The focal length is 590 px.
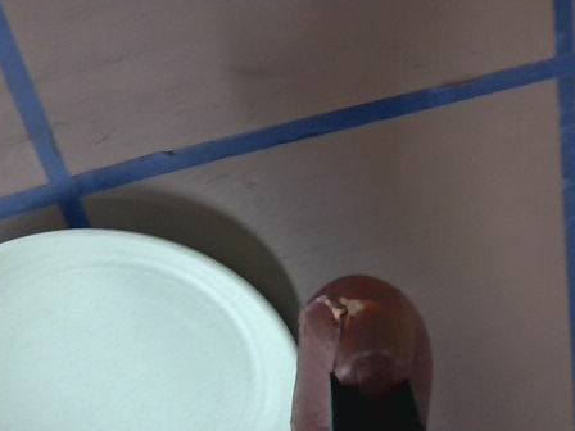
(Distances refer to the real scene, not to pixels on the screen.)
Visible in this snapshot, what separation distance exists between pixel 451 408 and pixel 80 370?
0.204 m

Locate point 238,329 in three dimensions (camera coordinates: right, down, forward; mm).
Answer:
(-25, 58, 306)

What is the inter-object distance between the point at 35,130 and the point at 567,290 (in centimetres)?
27.9

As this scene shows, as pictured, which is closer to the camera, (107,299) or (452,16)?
(452,16)

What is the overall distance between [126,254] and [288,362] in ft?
0.310

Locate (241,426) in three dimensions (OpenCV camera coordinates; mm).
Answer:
(-24, 114, 328)

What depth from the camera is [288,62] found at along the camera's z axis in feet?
0.857

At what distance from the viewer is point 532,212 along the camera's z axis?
0.297 metres

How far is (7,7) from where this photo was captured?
0.808 feet

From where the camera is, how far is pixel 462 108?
0.274 meters

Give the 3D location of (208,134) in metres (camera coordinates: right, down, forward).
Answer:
(-0.036, -0.037, 0.271)

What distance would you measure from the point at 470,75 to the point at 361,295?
15.5 centimetres

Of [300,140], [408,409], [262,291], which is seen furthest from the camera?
[262,291]

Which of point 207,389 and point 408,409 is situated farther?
point 207,389

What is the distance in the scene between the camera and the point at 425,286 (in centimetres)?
31.0

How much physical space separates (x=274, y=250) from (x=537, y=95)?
147 millimetres

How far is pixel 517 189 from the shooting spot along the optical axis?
0.956 feet

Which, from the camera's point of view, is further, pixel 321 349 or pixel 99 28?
pixel 99 28

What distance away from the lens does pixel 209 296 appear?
298 mm

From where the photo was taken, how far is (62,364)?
0.307 m

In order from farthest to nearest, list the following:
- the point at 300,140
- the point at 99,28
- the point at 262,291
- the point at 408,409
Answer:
the point at 262,291 → the point at 300,140 → the point at 99,28 → the point at 408,409

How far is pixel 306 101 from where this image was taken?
26.8cm

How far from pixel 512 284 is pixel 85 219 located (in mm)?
219
